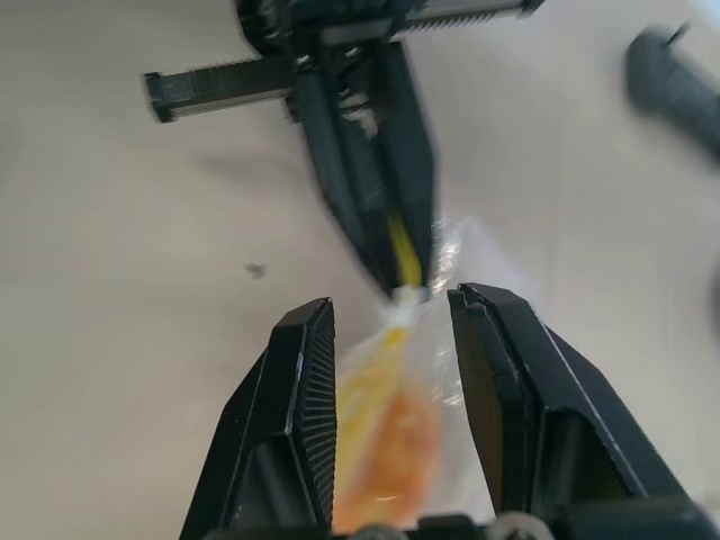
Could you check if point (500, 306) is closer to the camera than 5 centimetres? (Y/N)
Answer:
N
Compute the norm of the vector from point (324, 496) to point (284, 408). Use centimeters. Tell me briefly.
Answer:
Best guess: 1.9 centimetres.
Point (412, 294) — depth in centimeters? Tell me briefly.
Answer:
Around 13.5 centimetres.
